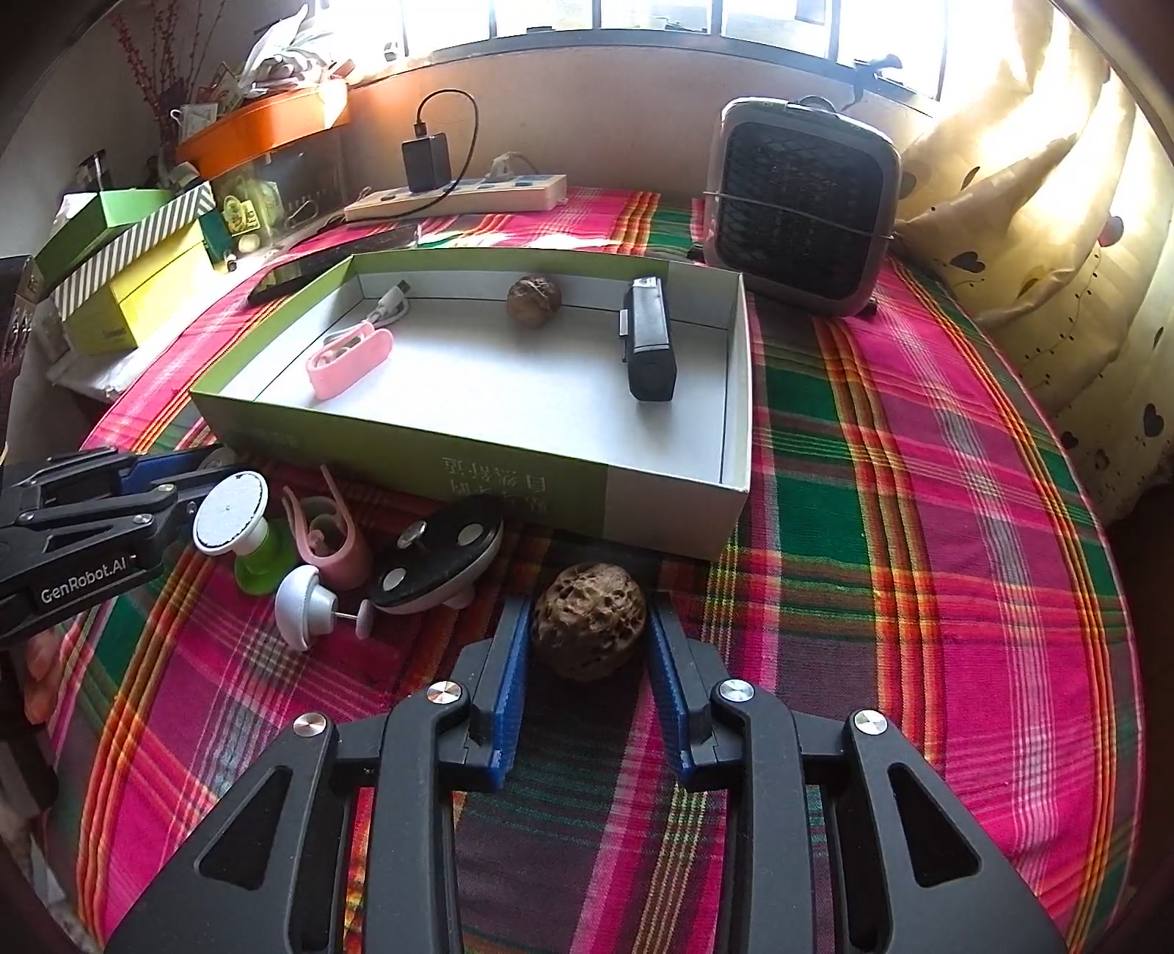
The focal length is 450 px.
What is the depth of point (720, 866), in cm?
8.1
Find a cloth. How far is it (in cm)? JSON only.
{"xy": [915, 561], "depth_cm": 13.5}
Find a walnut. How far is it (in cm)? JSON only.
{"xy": [588, 621], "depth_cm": 10.1}
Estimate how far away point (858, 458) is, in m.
0.167
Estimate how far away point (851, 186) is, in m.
0.173
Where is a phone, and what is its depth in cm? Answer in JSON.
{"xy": [291, 276], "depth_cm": 29.4}
